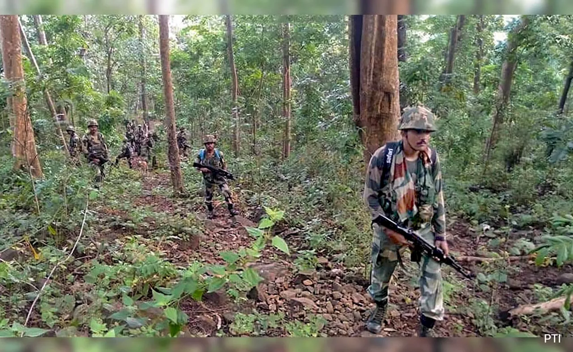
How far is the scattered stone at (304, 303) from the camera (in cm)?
340.1
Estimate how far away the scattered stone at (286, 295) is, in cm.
357.6
